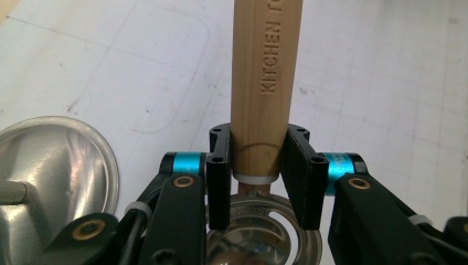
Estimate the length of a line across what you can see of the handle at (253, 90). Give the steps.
True span ≈ 2.2 cm
Edges: (231, 89), (292, 93)
Apparent span = √((292 - 231)² + (93 - 89)²) = 61 px
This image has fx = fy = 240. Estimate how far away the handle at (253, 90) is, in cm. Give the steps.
Depth = focal length · true span / apparent span = 240 · 2.2 / 61 = 8.7 cm
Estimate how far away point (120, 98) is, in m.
0.239
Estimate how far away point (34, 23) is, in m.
0.268
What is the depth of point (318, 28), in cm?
26.8
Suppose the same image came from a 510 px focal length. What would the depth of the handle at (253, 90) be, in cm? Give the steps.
Depth = focal length · true span / apparent span = 510 · 2.2 / 61 = 18.4 cm
